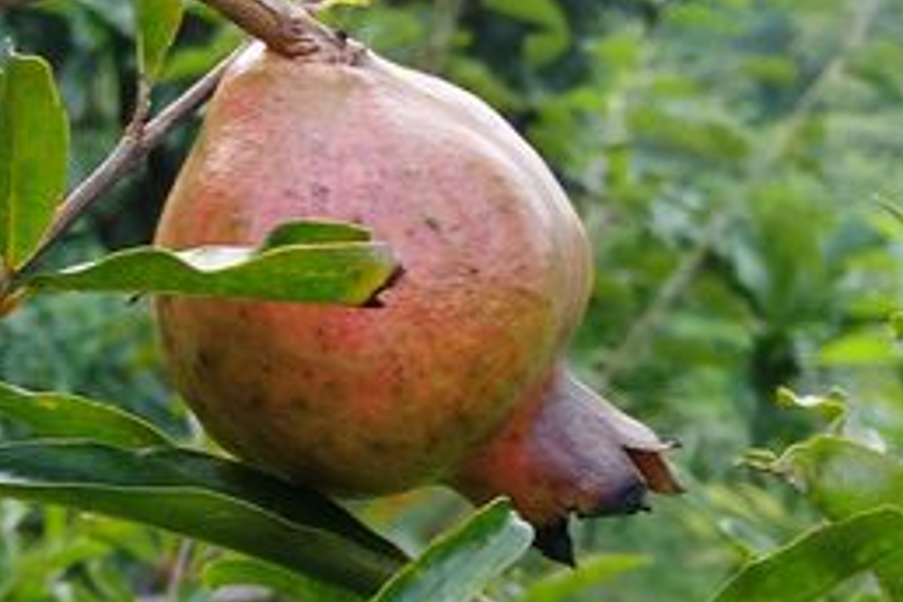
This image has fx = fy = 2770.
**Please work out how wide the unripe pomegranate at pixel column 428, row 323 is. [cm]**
approx. 6.6cm

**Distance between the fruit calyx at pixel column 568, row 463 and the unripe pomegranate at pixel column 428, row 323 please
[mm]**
approx. 48mm

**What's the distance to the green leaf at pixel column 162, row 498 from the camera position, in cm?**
approx. 41.5cm

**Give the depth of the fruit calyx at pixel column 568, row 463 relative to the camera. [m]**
approx. 0.453m

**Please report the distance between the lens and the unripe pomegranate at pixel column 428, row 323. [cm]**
approx. 42.0cm

